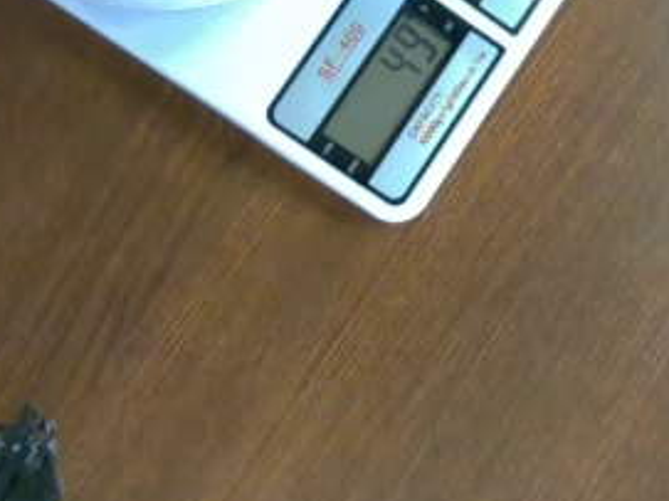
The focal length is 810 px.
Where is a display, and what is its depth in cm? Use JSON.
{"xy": [408, 57], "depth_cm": 27.9}
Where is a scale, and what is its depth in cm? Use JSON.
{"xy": [359, 57], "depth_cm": 27.6}
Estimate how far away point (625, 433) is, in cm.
28.7
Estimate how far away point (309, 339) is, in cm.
28.5
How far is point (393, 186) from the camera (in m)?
0.275
